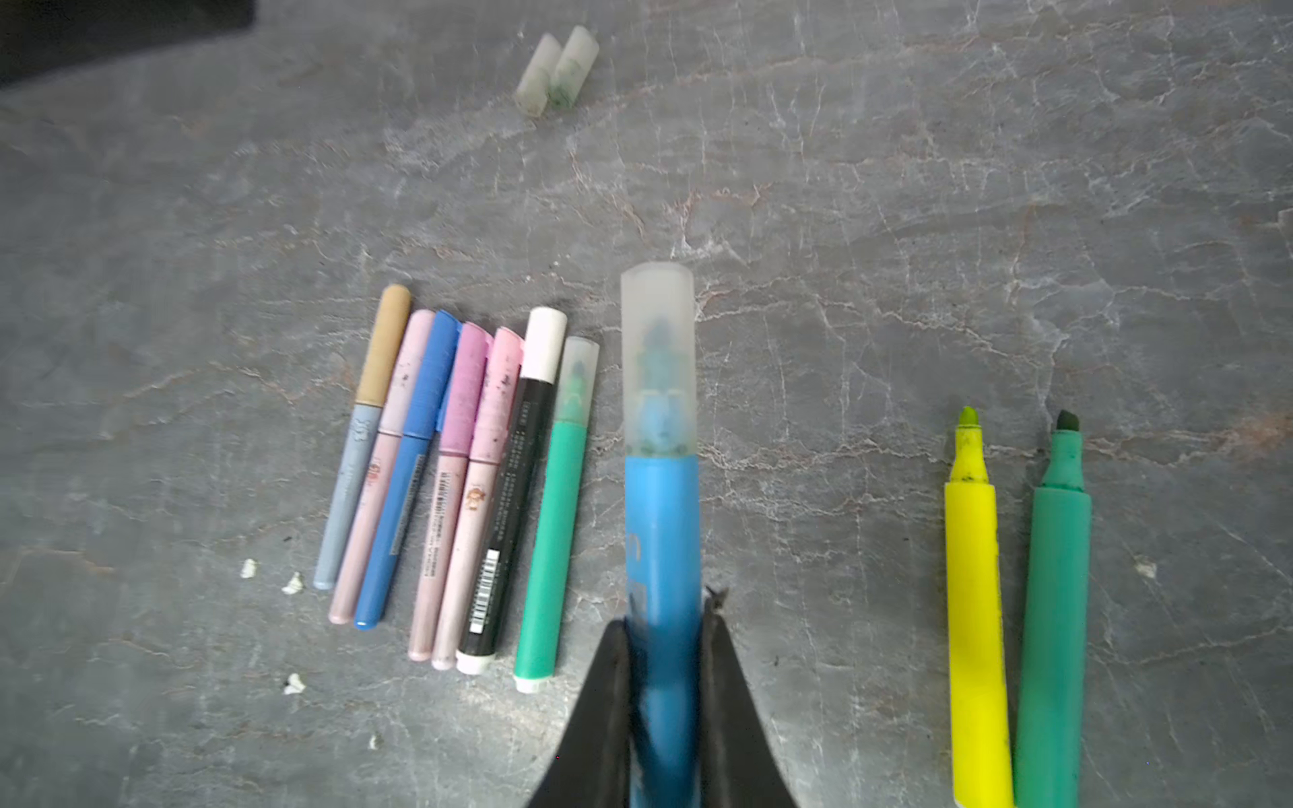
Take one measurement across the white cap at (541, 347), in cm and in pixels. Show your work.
Actual size ≈ 3.1 cm
Edge pixels: (536, 379), (549, 307)
Size in the image = √((549 - 536)² + (379 - 307)²) = 73 px
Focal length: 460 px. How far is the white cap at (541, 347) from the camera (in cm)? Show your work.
Distance = focal length × actual size / size in the image = 460 × 3.1 / 73 = 19.5 cm
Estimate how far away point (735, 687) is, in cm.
6.9
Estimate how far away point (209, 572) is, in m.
0.232
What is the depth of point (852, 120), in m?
0.208
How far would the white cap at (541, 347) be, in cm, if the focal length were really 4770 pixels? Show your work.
Distance = focal length × actual size / size in the image = 4770 × 3.1 / 73 = 202.6 cm
